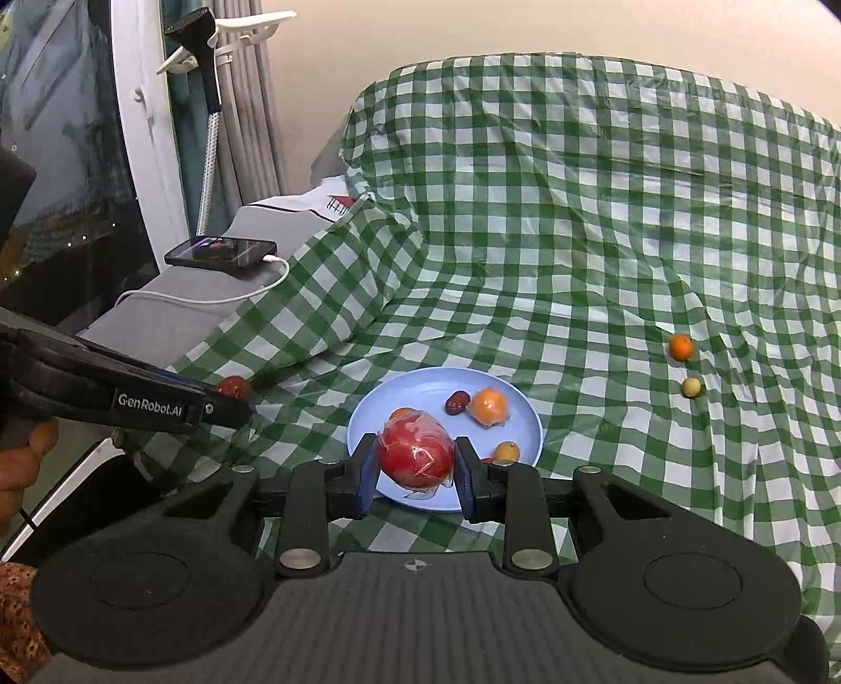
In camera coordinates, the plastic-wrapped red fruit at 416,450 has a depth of 0.127 meters.
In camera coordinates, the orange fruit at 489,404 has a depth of 0.408 meters.
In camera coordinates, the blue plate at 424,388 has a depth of 0.466 meters.
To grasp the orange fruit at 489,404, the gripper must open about 0.043 meters.
